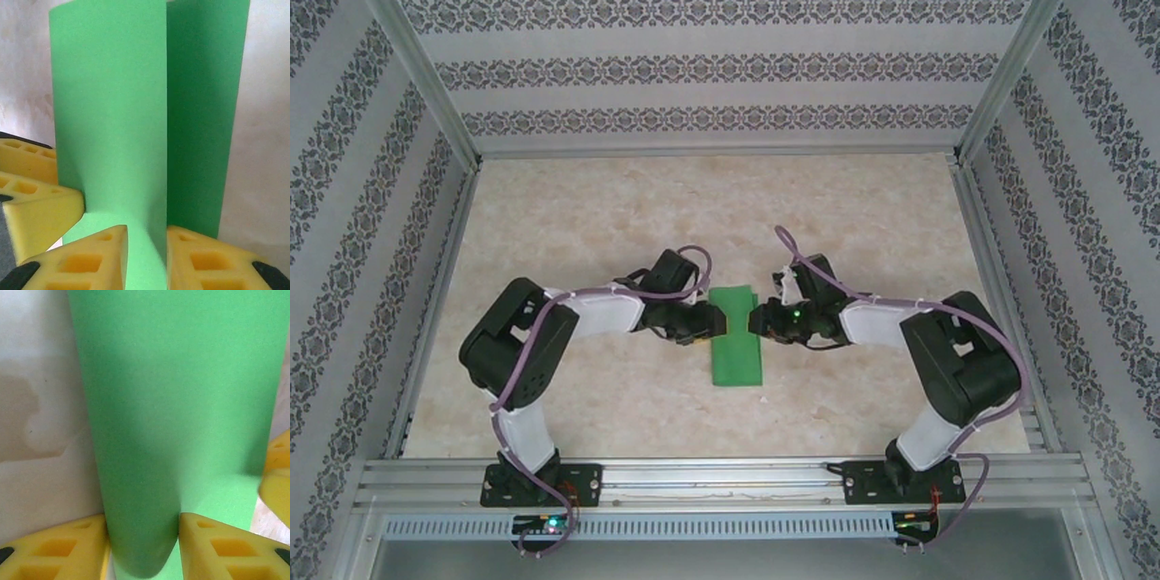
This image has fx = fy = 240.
> Per the end effector's camera, does it need to go up or down to point at the paper at column 182, row 398?
Shift up, then it points at the paper at column 182, row 398.
> Q: lateral offset of the paper at column 182, row 398 from the end effector's fingertips.
It's 12 millimeters right.
